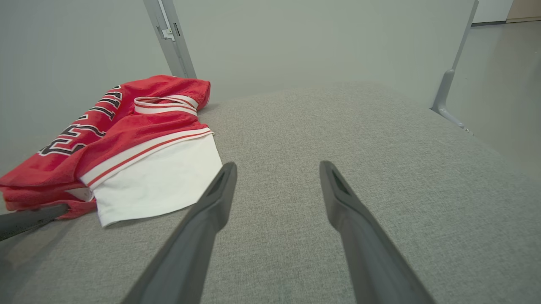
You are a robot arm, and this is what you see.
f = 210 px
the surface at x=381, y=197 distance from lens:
20.5 cm
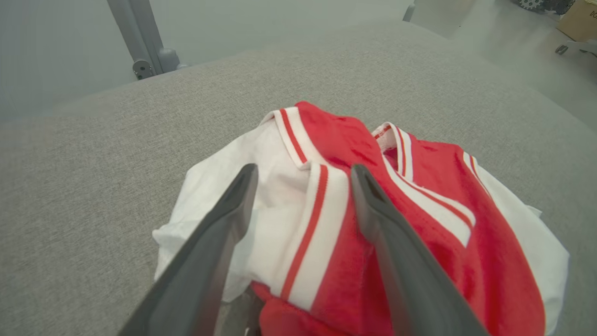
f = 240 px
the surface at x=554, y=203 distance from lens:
23.1 cm
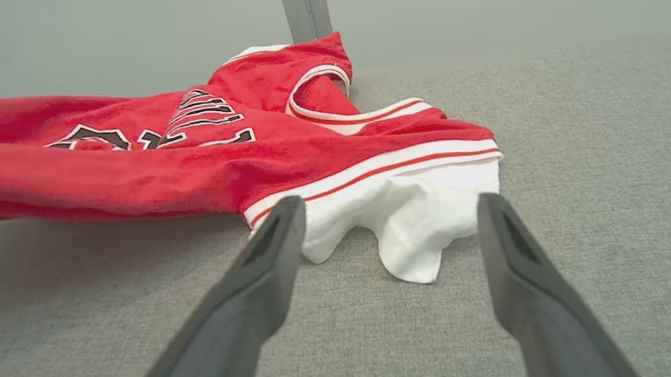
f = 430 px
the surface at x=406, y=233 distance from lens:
21.6 cm
